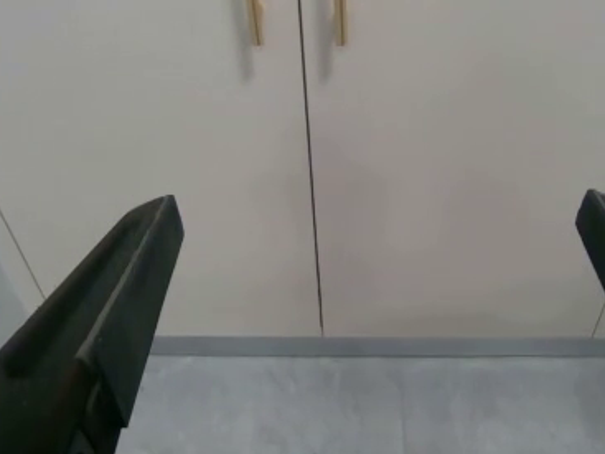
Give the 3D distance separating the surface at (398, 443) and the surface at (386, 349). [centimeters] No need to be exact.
16 cm

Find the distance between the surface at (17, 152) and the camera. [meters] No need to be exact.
0.65 m

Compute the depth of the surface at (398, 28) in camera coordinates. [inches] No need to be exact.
21 in

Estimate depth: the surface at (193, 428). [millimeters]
819 mm

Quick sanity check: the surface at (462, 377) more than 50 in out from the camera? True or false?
false

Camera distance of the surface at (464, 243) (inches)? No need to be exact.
27 in

